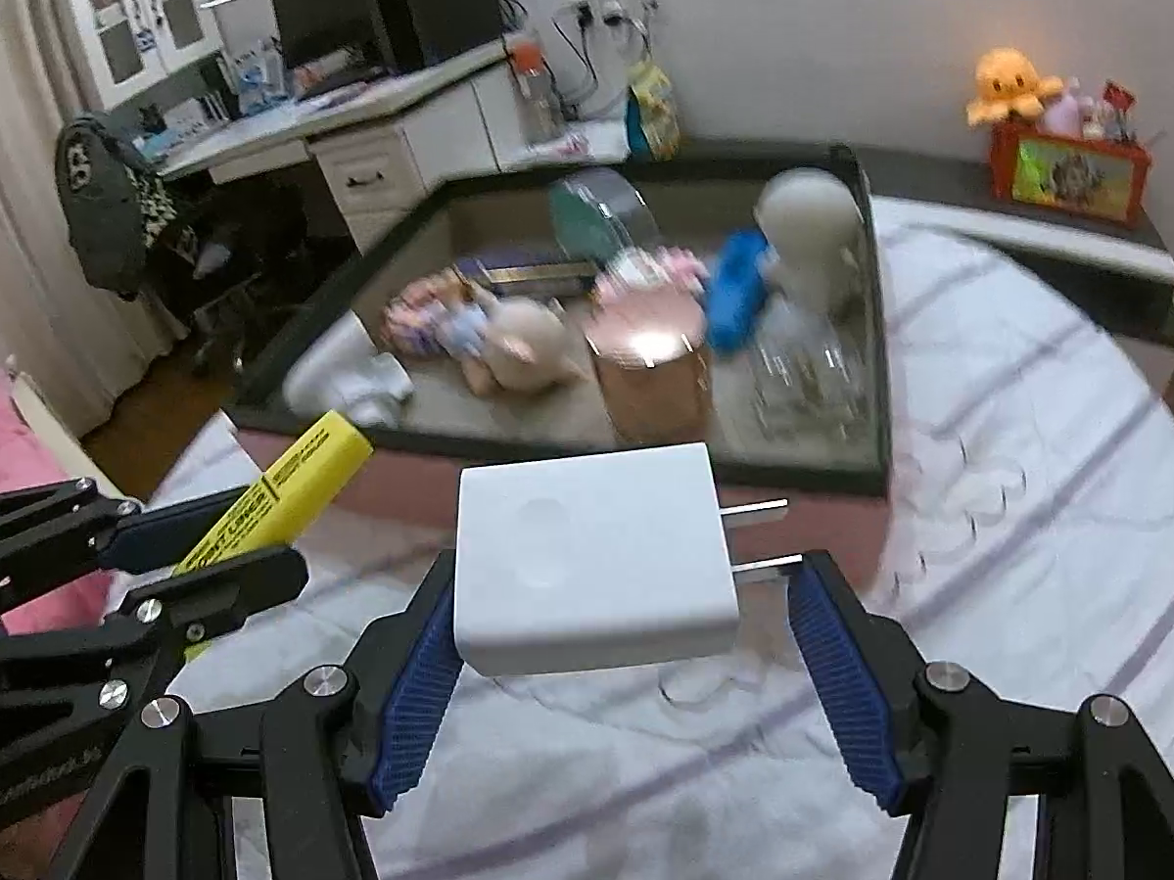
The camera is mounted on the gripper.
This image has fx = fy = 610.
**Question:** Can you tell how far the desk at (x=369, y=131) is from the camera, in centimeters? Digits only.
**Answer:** 105

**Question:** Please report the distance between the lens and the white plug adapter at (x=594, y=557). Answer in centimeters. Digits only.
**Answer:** 10

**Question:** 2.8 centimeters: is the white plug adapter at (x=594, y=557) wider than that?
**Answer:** yes

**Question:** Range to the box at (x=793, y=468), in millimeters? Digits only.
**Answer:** 161

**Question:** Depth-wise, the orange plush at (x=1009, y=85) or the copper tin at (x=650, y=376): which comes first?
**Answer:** copper tin

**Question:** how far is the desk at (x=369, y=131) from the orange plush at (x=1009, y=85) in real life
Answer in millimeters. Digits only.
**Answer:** 1241

